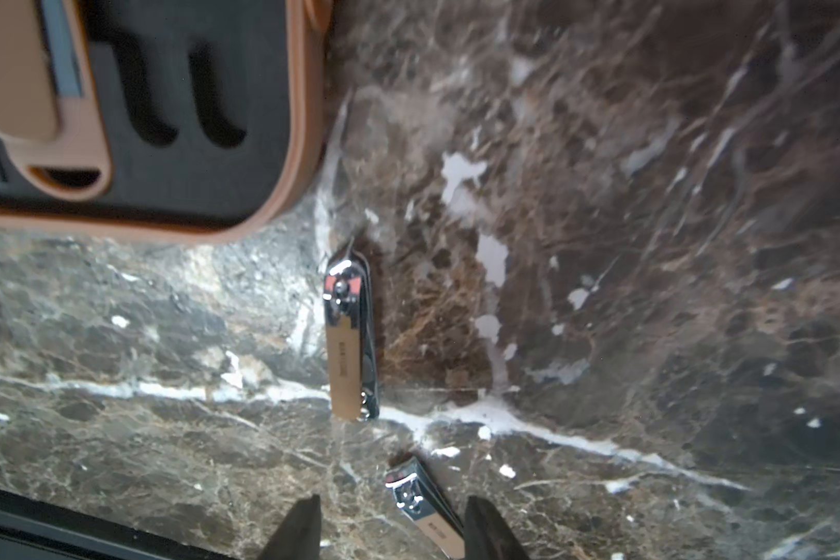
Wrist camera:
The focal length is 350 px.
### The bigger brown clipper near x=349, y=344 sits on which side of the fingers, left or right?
Left!

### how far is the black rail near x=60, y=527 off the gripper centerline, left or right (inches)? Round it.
Should be 6 in to the left.

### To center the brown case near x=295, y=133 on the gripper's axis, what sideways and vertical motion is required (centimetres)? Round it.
It's 2 cm to the left and 9 cm up.

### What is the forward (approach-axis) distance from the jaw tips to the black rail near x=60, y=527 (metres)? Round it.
Roughly 0.04 m ahead of the tips.

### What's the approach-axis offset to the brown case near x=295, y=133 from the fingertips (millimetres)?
About 20 mm, forward only.

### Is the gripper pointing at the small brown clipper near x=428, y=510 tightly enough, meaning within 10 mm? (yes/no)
No

